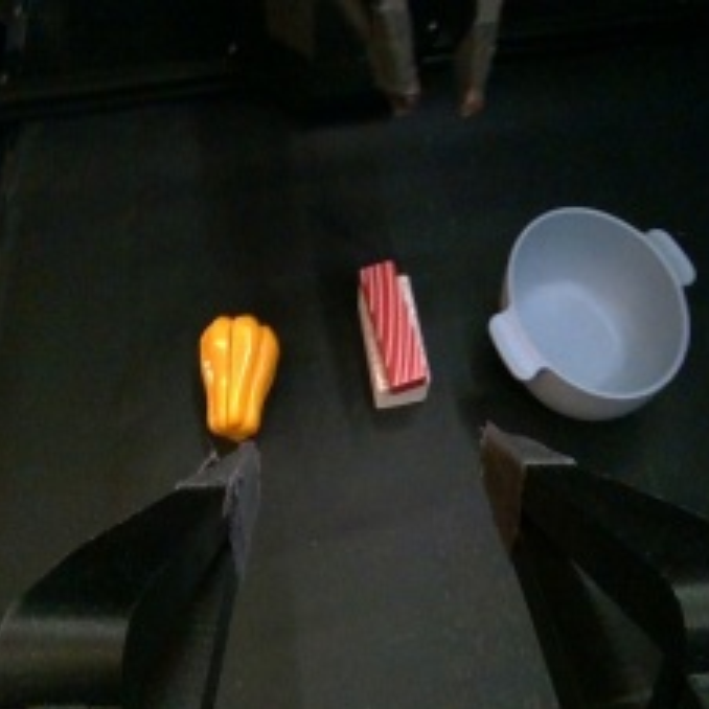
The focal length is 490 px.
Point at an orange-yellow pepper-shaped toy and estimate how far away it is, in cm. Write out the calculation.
Location: (233, 371)
Edge pixels: (202, 378), (274, 378)
Size in pixels = 274 - 202 = 72 px
Real size ≈ 4.4 cm
Depth = focal length * real size / size in pixels = 490 * 4.4 / 72 = 29.9 cm
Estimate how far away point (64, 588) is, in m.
0.078
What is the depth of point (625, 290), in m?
0.352
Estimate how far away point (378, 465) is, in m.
0.323
